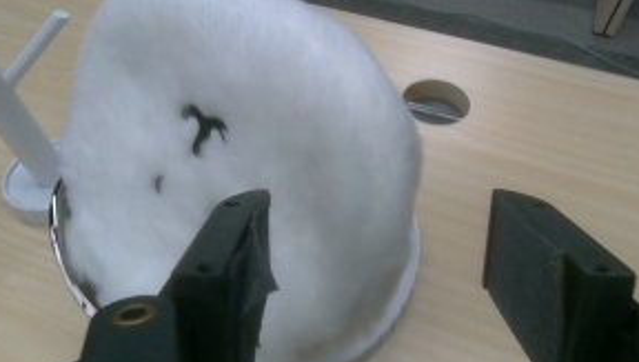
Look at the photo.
Camera-to-white fluffy cap at pixel 229,149 range? I need it in centimetres.
15.6
Is point 591,34 less than 70cm out from the lens?
No
Please verify whether the lens is less than 7.3cm from point 147,265.
No
